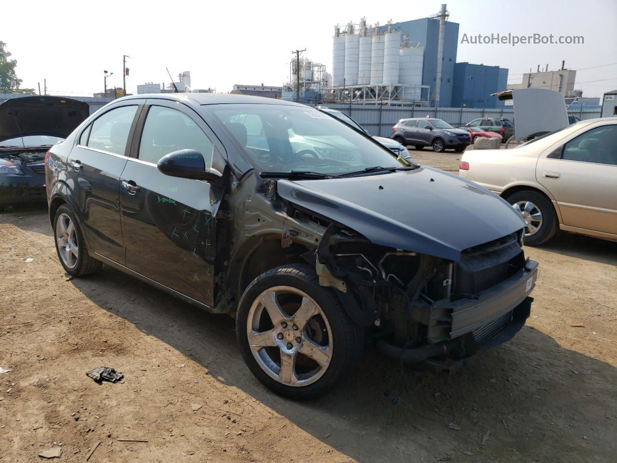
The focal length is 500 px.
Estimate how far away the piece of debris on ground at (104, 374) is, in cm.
318.4
